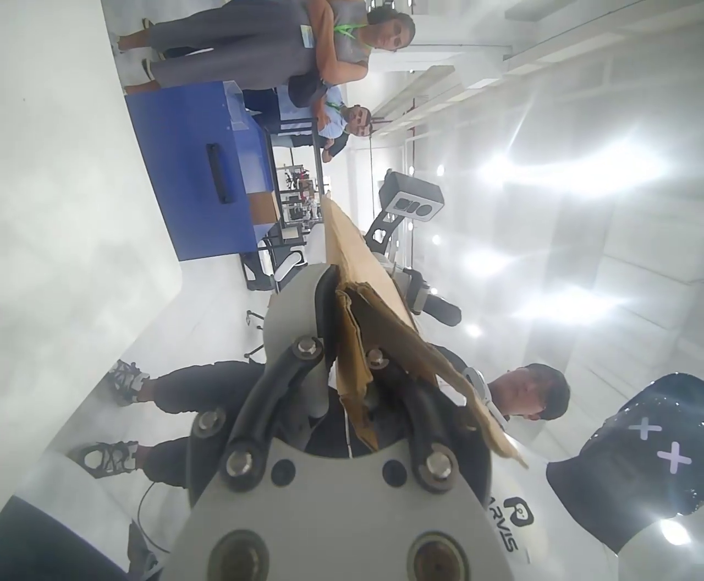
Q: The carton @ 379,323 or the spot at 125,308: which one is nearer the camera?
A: The carton @ 379,323 sits closer.
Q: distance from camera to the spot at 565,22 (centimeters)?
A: 316.4 centimetres or so.
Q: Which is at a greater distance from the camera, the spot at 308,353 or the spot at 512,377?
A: The spot at 512,377 lies farther out.
